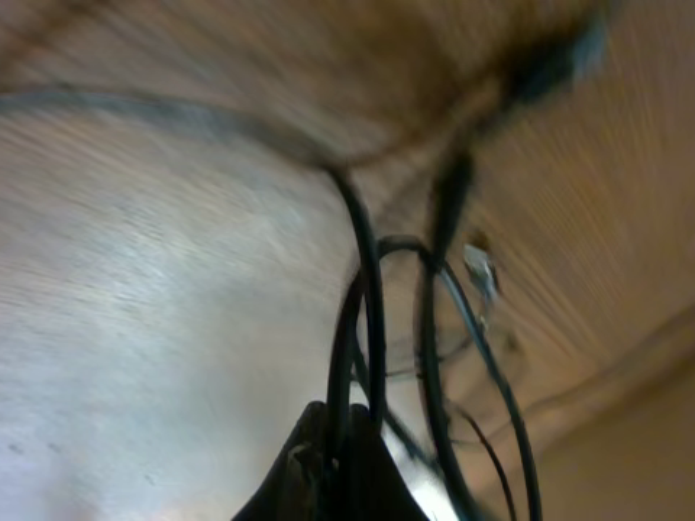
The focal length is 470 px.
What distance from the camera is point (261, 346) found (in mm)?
204

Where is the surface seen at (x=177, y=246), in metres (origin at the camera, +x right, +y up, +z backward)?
(-0.052, 0.004, -0.144)

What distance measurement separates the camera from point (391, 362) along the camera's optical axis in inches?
10.65

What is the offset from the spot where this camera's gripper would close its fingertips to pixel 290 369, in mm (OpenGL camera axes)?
(-27, -19, -134)

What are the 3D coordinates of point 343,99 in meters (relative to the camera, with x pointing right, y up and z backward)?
(-0.001, 0.045, -0.130)

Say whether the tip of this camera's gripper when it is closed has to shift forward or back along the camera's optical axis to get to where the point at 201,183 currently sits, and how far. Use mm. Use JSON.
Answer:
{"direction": "forward", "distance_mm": 36}

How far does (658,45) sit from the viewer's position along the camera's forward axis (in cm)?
16.6

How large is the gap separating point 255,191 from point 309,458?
0.090 m

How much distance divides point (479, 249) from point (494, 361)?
0.153 meters

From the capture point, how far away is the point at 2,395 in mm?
161

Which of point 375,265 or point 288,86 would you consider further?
point 375,265

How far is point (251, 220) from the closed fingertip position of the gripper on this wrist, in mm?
77

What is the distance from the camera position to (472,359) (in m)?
0.321

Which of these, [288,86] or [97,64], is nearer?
[97,64]

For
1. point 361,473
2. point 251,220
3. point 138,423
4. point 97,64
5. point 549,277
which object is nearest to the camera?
point 361,473

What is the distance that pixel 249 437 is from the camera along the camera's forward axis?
0.269 m

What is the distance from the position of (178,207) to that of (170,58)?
43mm

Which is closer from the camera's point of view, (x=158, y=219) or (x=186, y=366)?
(x=158, y=219)

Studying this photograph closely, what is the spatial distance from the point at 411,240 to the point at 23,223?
131 mm

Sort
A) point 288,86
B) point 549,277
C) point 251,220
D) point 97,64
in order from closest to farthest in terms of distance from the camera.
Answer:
1. point 97,64
2. point 288,86
3. point 251,220
4. point 549,277

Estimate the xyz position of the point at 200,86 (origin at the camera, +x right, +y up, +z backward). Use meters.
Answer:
(-0.035, 0.041, -0.111)

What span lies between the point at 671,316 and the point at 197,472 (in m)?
0.449

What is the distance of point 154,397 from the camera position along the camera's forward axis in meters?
0.200

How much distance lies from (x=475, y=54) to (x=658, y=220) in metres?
0.207

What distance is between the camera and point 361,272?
0.633 feet

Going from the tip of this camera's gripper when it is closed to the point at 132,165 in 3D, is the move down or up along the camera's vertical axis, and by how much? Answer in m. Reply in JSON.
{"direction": "up", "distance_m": 0.058}

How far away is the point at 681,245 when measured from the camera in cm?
32.6
